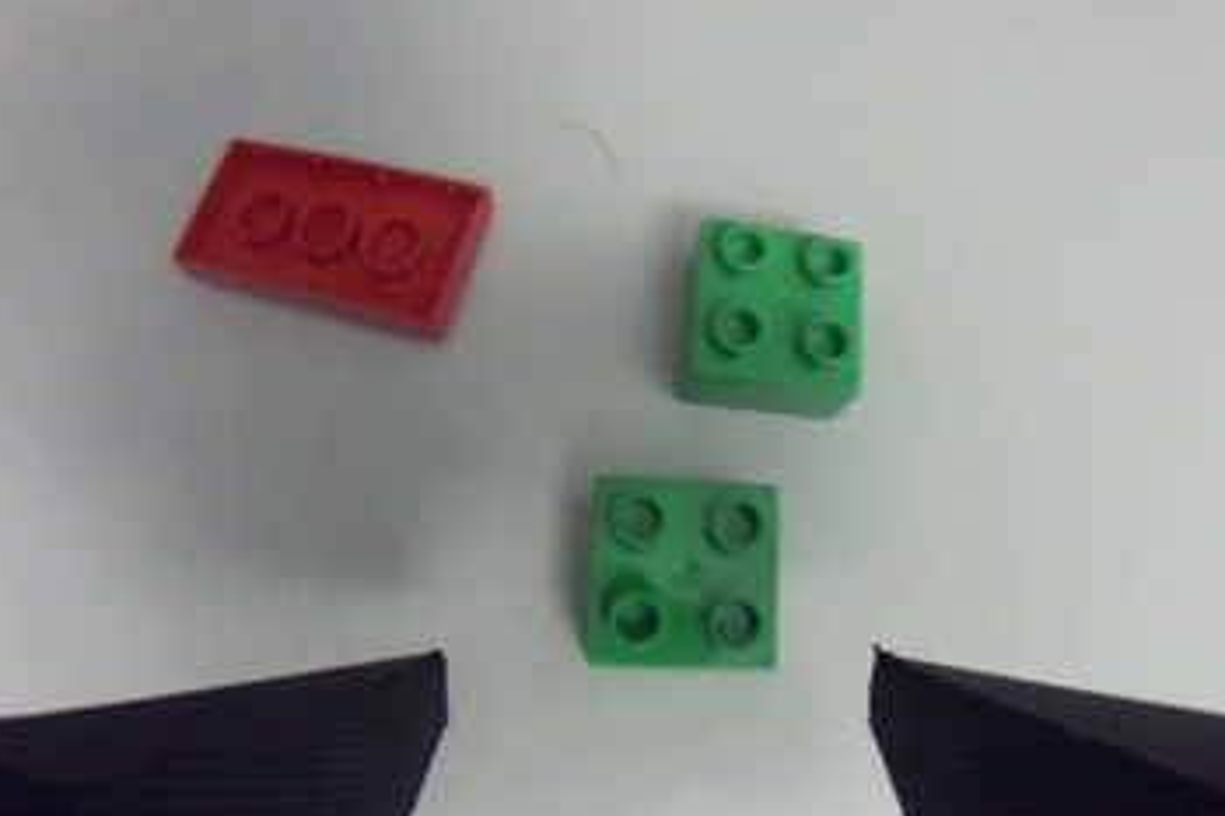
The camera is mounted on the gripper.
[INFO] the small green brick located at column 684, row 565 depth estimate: 12.9 cm
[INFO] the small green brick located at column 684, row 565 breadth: 3.1 cm
